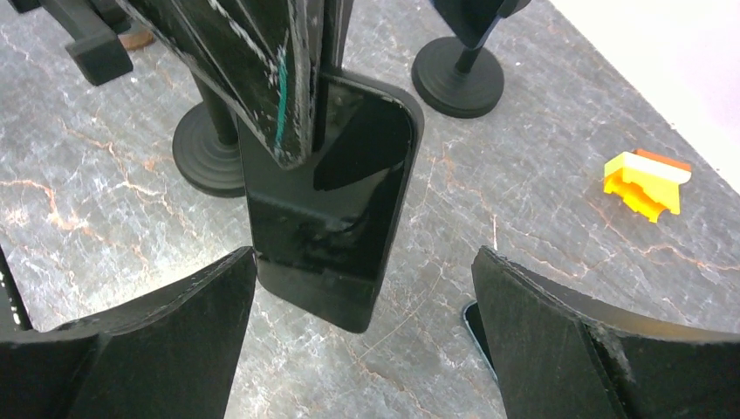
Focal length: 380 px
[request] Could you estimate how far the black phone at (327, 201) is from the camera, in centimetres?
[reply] Around 14.9 centimetres.
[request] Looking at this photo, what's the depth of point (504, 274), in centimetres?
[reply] Around 11.5 centimetres.
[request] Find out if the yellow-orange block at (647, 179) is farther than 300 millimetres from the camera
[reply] Yes.
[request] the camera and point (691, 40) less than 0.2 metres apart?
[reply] No.
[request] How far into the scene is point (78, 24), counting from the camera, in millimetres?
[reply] Around 186 millimetres.
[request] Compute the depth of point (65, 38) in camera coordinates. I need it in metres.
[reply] Around 0.407 metres.
